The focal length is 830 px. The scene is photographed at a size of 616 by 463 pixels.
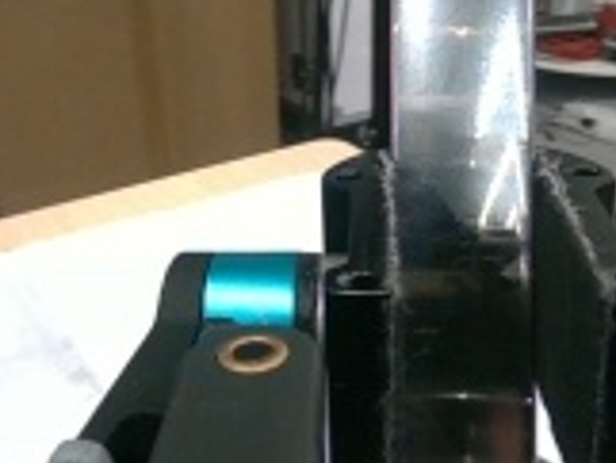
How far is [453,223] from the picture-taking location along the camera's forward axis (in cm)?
9.0

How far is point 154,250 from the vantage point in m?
0.628

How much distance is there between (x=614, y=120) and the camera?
9.106ft

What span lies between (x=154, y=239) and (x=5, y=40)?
124.2 cm

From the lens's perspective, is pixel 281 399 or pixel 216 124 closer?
pixel 281 399

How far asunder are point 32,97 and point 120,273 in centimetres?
130.0

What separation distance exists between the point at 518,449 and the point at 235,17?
1926mm

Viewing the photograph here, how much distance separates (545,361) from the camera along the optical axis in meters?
0.089

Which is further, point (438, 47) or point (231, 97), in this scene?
point (231, 97)

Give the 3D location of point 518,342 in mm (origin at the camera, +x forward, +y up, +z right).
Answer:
(89, -12, 23)

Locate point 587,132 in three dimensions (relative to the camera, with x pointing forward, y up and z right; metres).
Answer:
(2.711, 0.334, 0.939)

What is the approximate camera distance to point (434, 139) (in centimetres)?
9.1

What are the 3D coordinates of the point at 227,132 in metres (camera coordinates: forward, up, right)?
(2.033, 0.243, -0.190)

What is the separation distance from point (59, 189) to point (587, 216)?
1886 mm

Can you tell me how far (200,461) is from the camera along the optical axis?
5.4 centimetres

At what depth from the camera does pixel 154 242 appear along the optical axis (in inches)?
25.06

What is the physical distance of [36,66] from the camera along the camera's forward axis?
1760mm

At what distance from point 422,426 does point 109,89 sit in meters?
1.852

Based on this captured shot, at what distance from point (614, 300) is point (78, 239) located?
0.611 meters

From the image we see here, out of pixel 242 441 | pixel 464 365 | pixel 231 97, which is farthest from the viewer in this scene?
pixel 231 97

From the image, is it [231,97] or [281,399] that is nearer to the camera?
[281,399]

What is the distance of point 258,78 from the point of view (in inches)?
79.57

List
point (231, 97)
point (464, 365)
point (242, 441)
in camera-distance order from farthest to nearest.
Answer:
point (231, 97)
point (464, 365)
point (242, 441)
